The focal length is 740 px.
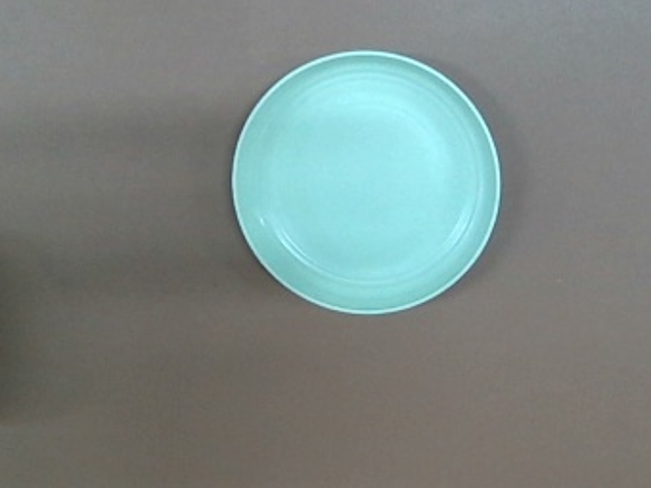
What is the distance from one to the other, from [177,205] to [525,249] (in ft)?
0.905

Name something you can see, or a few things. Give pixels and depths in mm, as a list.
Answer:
- green plate (366,182): 560 mm

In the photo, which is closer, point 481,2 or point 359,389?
point 481,2

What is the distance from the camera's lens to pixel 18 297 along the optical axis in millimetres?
631

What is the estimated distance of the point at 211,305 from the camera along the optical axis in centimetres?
61.3

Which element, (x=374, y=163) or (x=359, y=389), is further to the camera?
(x=359, y=389)

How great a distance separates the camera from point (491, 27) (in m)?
0.528

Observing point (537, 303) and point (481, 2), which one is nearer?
point (481, 2)

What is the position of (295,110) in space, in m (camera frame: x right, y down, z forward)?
(-0.021, -0.099, 0.549)

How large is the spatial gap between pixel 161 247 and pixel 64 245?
0.080 m

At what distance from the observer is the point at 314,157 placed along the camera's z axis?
0.558 meters

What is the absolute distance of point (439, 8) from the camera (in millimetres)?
529

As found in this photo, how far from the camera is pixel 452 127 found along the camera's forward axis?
53.7 centimetres

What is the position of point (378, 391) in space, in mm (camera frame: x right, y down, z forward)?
(45, 123, 616)

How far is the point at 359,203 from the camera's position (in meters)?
0.564

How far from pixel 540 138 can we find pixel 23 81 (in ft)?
1.296

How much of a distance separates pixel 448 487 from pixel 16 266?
40.7 cm

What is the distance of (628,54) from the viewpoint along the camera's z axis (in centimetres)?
52.1
